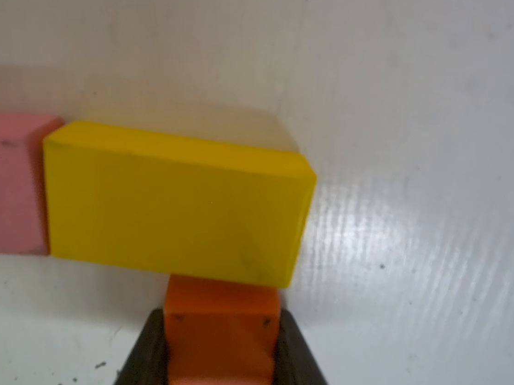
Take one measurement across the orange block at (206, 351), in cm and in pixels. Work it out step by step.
Physical size ≈ 2.7 cm
Edge pixels: (168, 351), (274, 351)
Size in the image = 274 − 168 = 106 px
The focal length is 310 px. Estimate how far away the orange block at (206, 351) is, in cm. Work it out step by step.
Distance from the camera = focal length × physical size / size in the image = 310 × 2.7 / 106 = 7.9 cm
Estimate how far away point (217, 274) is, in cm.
7.3
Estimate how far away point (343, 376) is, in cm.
10.4
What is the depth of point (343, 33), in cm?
6.8
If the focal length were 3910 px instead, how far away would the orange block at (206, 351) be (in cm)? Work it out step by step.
Distance from the camera = focal length × physical size / size in the image = 3910 × 2.7 / 106 = 99.6 cm
